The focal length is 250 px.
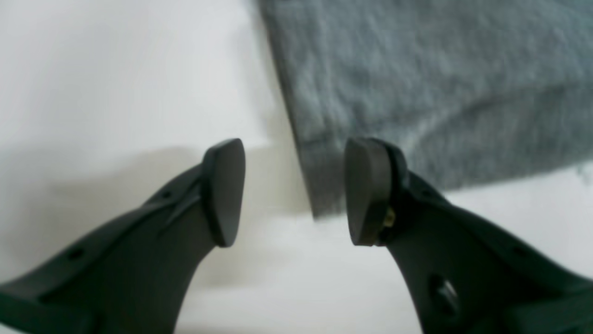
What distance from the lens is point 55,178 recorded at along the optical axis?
0.18m

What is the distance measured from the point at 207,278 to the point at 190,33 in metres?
0.15

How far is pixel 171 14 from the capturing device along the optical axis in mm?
141

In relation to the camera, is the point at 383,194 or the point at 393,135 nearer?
the point at 383,194

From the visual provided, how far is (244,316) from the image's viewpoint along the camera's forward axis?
0.17m

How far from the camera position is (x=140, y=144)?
6.26 inches

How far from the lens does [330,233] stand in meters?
0.15

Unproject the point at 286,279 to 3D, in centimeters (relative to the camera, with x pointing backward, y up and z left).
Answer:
(-15.9, -6.9, 1.0)

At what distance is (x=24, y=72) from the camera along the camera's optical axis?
0.16 m

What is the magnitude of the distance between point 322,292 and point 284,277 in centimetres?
2.6

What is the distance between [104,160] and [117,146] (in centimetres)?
1.5

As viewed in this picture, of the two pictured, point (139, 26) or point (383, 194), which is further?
point (139, 26)

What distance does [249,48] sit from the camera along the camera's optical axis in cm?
13.8

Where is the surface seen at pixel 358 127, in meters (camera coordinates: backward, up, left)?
(-0.138, 0.023, -0.031)

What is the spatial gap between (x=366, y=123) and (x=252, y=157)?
68mm

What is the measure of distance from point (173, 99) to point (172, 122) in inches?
0.55

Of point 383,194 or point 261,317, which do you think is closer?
point 383,194

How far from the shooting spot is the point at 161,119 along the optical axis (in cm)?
15.3

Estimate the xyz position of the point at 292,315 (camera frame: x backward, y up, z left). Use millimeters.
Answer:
(-165, -96, 6)

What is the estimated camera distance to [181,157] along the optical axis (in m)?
0.16

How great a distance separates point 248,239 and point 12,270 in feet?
0.69
